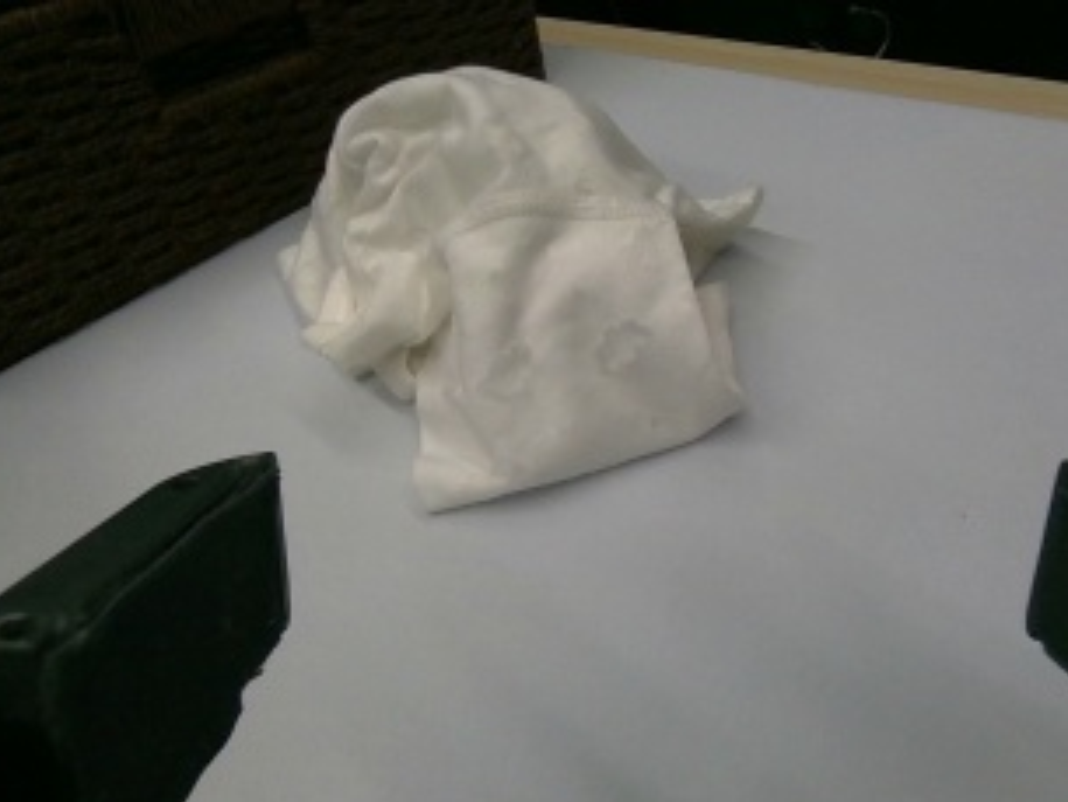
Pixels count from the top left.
The real width of the cloth is roughly 17cm.
The estimated distance from the basket seen at (103, 159) to the cloth seen at (523, 278) is 23cm.
Of the cloth and the basket, the camera is farther from the basket.
